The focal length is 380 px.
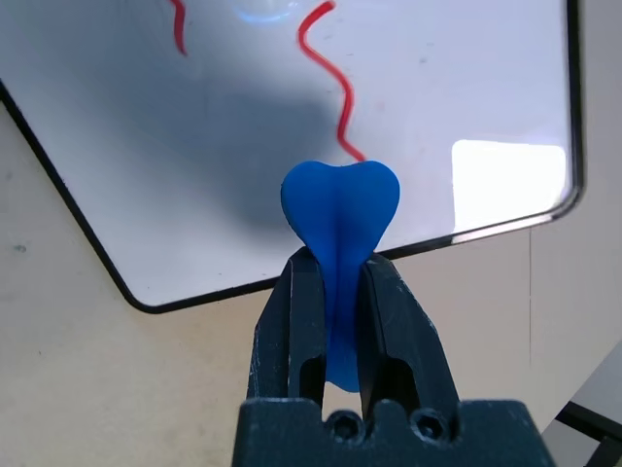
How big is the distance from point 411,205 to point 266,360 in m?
0.112

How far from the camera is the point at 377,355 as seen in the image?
0.083 metres

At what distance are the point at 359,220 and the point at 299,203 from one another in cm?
1.7

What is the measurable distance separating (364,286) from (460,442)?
45 millimetres

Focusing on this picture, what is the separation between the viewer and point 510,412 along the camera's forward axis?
6.5 cm

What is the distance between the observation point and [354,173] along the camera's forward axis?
0.105 meters

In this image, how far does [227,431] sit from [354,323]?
163 mm

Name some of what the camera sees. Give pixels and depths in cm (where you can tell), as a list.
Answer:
- blue eraser [340, 209]: 10.4 cm
- red squiggle [347, 95]

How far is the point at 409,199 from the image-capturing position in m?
0.168

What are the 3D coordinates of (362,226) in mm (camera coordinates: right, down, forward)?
(16, -2, 105)

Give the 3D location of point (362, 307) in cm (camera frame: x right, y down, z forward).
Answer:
(1.5, 2.0, 10.1)

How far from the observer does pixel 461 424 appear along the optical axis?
6.2 centimetres

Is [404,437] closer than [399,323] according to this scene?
Yes

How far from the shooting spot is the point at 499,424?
6.3cm

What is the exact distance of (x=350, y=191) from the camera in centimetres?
10.5

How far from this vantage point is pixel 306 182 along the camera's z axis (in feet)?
0.343

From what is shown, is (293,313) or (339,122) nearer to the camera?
(293,313)

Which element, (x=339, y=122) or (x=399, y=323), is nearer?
(x=399, y=323)
